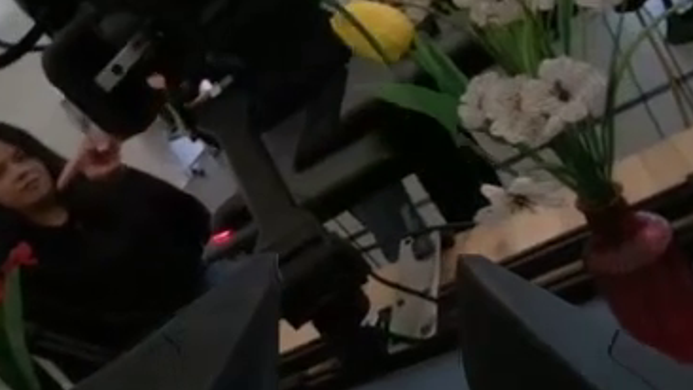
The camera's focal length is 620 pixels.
- How far do I shift left or right to line up with the small red vase at <652, 286>? Use a full sentence.
- Measured left/right from the fingertips, the small red vase at <652, 286> sits 198 mm to the right.
- teleop check: sideways distance from claw to the yellow tulip at <387, 21>? Use a full sentence.
- The horizontal offset in the image from the tool tip to the yellow tulip at <387, 21> is 30 mm to the right.
- Along the line the hand is pointing, how far ahead of the fingertips does the yellow tulip at <387, 21> lie? Use a full sentence.
- Measured along the approach axis, the fingertips are short of the yellow tulip at <387, 21> by 262 mm.
- Before grasping, in my camera's picture, do I need to go up or down to point straight at the small red vase at <652, 286>? Use a full sentence.
- In the camera picture, the vertical way to aim at the small red vase at <652, 286> is down.
- How far in the gripper's pointing direction does the small red vase at <652, 286> lie beyond the fingertips? Use a full sentence.
- For the fingertips to be even with the small red vase at <652, 286>, the arm must advance 235 mm.
